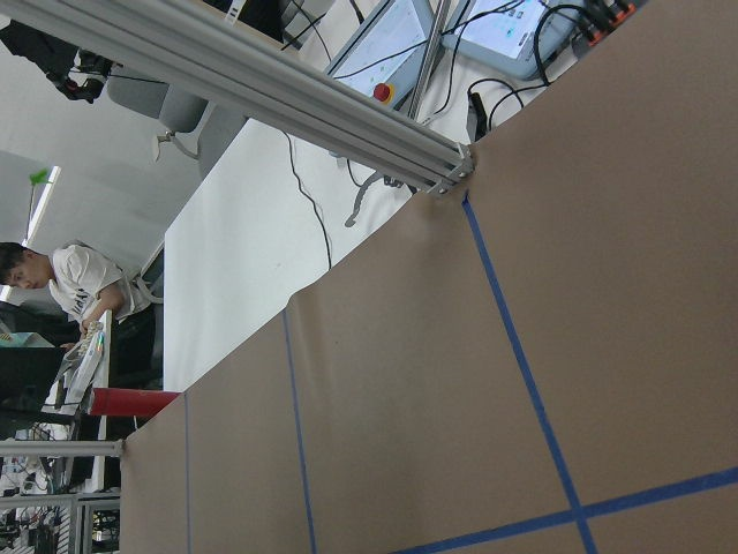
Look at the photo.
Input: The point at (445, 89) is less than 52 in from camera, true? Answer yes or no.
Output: Yes.
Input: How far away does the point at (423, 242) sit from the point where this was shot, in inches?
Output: ~26.2 in.
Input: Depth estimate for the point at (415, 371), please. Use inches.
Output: ~25.0 in.
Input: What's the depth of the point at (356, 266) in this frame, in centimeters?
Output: ~76.2 cm.
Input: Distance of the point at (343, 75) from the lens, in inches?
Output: ~40.5 in.
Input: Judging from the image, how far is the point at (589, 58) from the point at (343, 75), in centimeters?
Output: ~58.9 cm.
